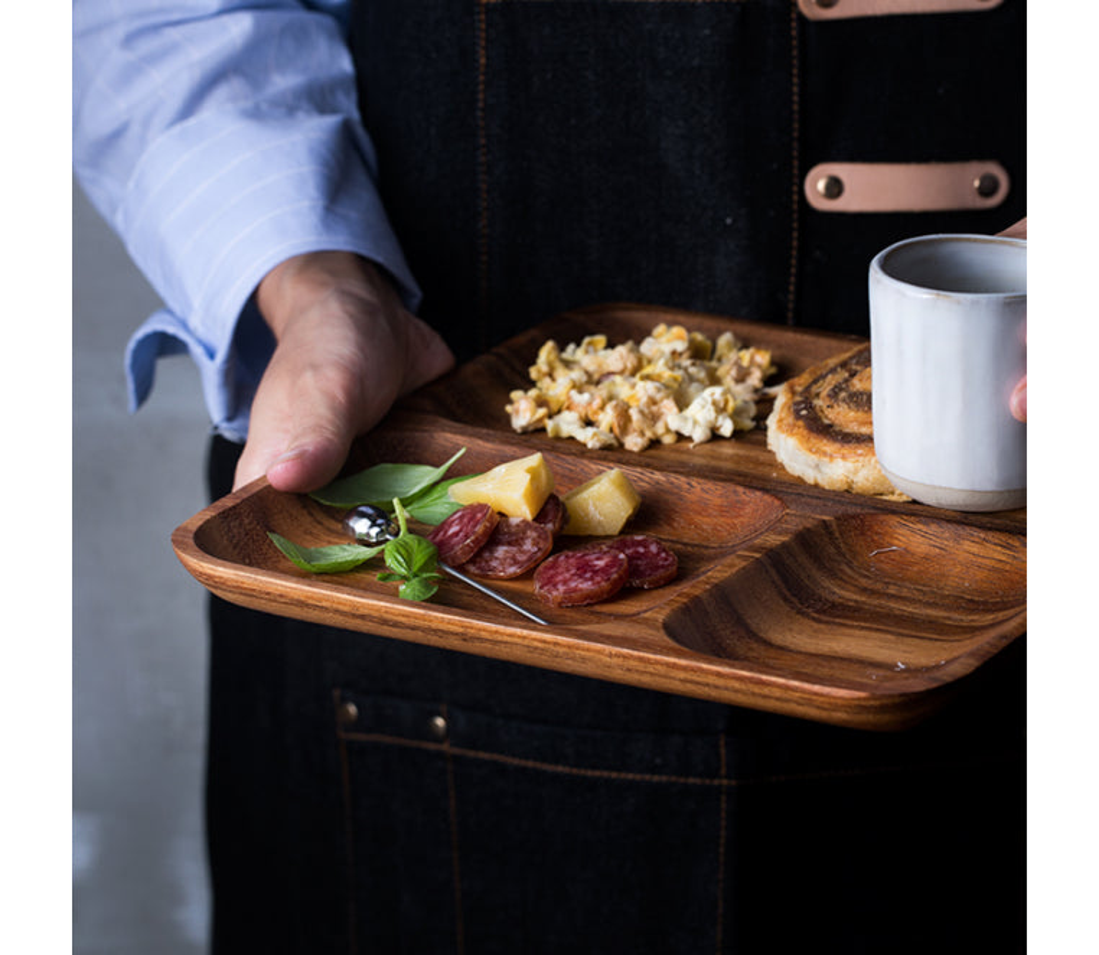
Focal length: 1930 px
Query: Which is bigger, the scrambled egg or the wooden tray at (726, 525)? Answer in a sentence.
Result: The wooden tray is physically larger.
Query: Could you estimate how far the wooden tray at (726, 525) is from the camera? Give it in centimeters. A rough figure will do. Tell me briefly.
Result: Close to 70 cm.
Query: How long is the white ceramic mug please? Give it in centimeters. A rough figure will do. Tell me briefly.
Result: 9 cm, roughly.
